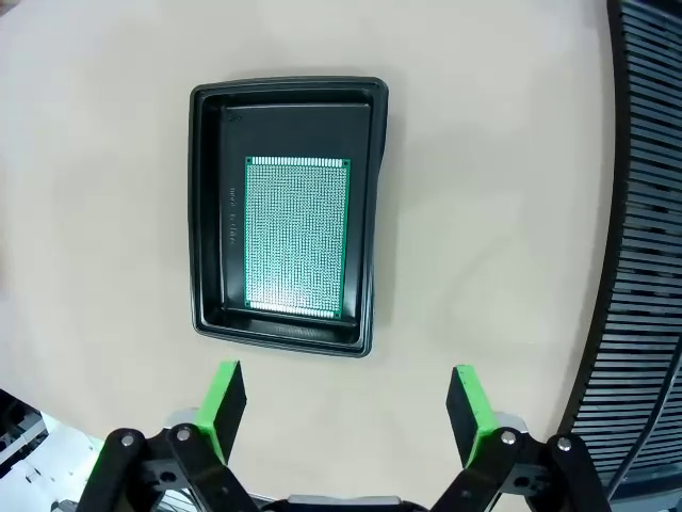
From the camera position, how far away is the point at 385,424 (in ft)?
1.015

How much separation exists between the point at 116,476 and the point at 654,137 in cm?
33.8

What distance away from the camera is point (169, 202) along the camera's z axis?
29.7 cm

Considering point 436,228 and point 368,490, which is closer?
point 436,228

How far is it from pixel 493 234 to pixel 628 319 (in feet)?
0.421

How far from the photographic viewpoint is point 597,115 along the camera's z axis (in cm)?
21.8

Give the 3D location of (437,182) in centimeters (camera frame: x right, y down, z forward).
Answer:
(6.8, -5.8, 25.5)

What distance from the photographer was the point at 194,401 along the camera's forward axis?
0.345 m

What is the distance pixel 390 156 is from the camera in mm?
257

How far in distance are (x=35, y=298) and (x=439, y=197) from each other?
468mm

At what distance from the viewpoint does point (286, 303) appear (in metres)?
0.297

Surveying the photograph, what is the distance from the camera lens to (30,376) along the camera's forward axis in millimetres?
411

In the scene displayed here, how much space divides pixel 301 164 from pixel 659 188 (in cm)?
26.8

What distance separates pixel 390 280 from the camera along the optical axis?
0.278 metres

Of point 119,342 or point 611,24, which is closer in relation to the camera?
point 611,24

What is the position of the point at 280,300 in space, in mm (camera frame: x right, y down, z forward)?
(-46, 26, 297)

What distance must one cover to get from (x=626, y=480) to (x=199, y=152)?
0.478 metres

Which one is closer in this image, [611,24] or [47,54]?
[611,24]

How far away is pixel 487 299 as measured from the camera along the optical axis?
0.878ft

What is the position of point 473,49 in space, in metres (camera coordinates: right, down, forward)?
(0.094, -0.153, 0.226)

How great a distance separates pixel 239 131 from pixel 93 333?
275 mm
